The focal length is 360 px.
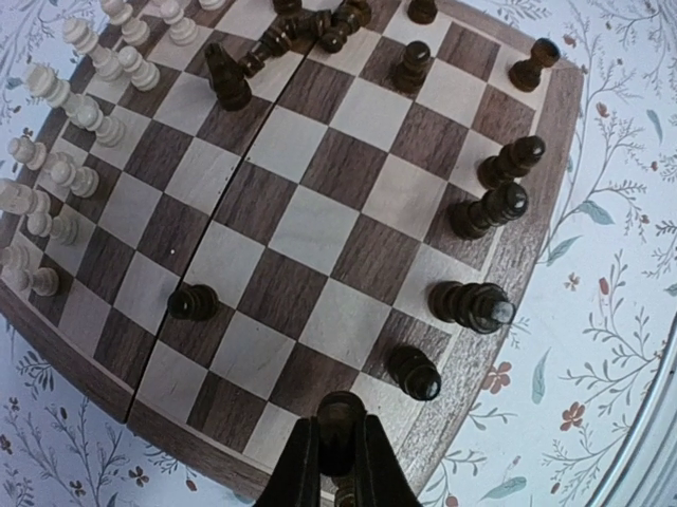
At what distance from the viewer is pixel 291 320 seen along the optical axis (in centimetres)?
14.9

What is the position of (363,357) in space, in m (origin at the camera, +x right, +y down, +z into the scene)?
(0.012, 0.046, 0.148)

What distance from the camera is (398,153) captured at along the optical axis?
156 millimetres

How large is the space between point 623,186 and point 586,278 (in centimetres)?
7.0

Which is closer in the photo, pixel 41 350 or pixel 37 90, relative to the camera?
pixel 37 90

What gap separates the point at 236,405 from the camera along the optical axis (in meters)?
0.14

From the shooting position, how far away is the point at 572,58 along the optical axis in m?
0.19

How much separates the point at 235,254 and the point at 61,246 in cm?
10.3

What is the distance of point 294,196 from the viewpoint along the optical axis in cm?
15.5

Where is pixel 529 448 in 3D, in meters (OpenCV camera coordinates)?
(0.111, 0.114, 0.164)

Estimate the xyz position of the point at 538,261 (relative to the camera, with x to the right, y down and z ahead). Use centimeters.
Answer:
(11.1, 0.7, 17.5)

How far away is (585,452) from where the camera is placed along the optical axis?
162 millimetres

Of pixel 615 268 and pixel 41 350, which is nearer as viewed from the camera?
pixel 41 350

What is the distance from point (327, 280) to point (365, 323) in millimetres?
24

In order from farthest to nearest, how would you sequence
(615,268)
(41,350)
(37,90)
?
(615,268)
(41,350)
(37,90)

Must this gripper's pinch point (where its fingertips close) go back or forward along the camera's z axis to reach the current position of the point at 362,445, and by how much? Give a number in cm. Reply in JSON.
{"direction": "back", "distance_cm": 1.9}

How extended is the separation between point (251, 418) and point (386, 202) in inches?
4.44

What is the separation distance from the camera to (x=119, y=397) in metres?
0.15

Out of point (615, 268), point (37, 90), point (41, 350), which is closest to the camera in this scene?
point (37, 90)

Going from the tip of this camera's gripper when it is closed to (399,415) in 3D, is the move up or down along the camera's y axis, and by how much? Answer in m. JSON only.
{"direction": "down", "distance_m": 0.021}

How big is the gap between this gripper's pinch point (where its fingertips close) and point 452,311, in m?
0.06

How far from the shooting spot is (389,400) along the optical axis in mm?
145

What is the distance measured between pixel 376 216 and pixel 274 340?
0.07m

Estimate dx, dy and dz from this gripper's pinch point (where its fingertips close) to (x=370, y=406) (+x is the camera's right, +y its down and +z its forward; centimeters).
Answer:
(1.5, 1.6, 5.2)

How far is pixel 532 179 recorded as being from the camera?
15.5cm

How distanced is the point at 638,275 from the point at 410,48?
0.634 feet
